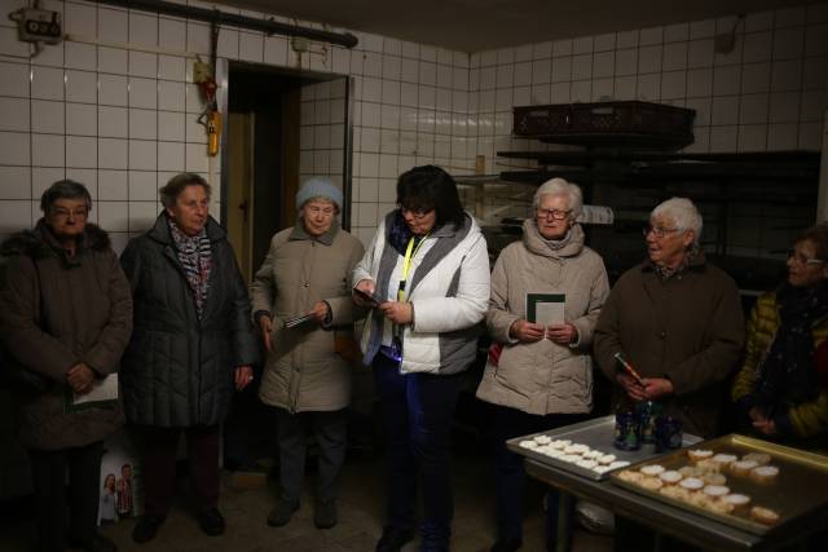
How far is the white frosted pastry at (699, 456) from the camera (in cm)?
210.7
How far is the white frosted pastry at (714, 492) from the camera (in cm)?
185.9
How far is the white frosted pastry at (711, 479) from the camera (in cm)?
195.2
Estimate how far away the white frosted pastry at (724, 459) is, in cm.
208.0
